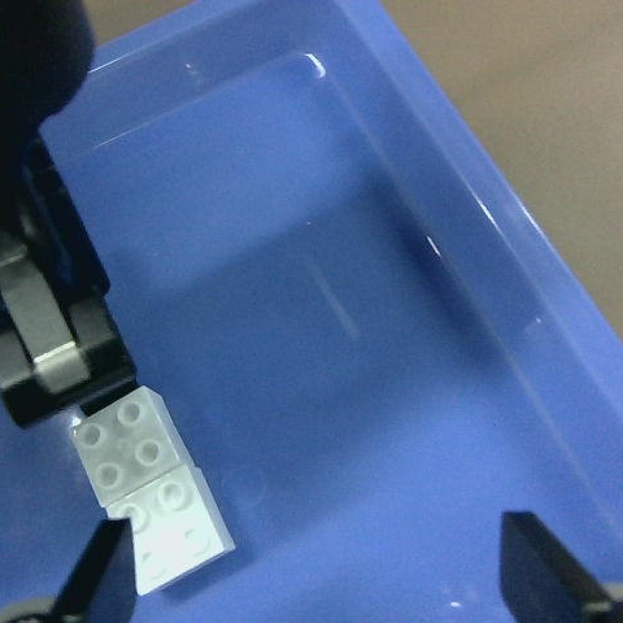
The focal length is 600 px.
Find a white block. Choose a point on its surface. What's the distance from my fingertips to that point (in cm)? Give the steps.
Where the fingertips would meet: at (313, 528), depth: about 16.0 cm
White block: at (181, 532), depth: about 20.8 cm
Forward = object depth - fingertip depth = 20.8 - 16.0 = 4.8 cm
Right of the fingertips: about -4.2 cm
Down from the fingertips: about 1.9 cm
Distance = sqrt(forward^2 + right^2 + down^2) = sqrt(4.8^2 + (-4.2)^2 + 1.9^2) = 6.7 cm
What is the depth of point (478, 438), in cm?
22.1
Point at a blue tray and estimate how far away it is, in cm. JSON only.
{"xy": [379, 360], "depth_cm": 23.6}
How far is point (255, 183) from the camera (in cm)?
27.1
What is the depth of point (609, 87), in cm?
25.9
